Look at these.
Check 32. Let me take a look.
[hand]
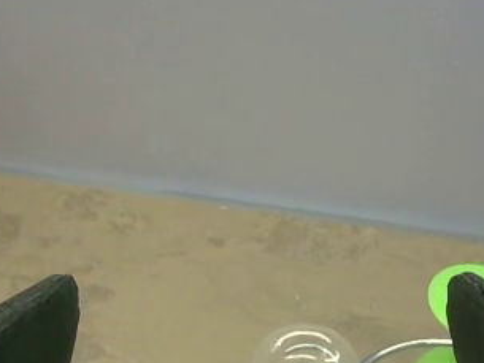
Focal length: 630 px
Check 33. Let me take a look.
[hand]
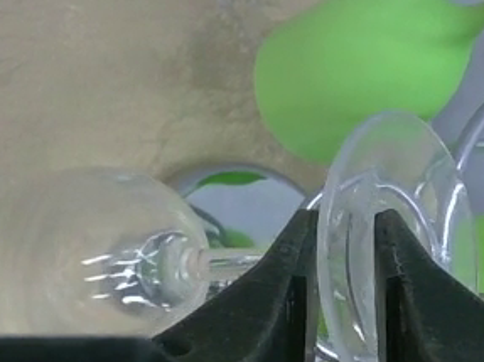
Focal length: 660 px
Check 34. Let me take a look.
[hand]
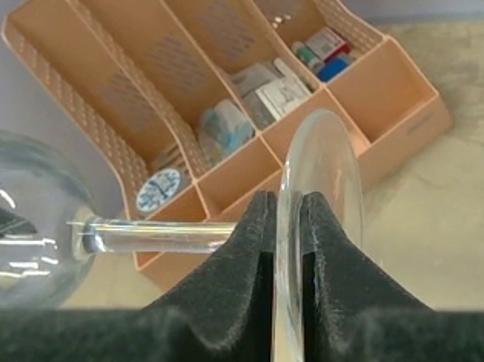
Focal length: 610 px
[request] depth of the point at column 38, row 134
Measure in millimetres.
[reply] 791
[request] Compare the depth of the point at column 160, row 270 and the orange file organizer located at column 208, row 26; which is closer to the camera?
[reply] point at column 160, row 270
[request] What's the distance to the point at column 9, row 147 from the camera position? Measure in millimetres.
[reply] 198
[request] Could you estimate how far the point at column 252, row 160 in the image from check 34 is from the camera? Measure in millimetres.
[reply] 610
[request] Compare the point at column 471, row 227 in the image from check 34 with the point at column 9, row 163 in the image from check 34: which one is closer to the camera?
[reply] point at column 9, row 163 in the image from check 34
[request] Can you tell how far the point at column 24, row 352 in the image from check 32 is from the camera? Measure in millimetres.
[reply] 116
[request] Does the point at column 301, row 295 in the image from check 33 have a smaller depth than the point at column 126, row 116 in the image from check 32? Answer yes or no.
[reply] Yes
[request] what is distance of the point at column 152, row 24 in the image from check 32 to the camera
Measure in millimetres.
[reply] 761
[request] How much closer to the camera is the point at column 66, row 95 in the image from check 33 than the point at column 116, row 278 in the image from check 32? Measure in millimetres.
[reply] 387
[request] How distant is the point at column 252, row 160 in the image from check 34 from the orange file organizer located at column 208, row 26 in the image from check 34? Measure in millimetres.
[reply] 250
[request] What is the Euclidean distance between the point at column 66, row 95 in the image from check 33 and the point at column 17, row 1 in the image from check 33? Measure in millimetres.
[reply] 54
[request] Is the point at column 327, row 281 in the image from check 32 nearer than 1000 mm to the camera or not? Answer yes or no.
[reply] Yes
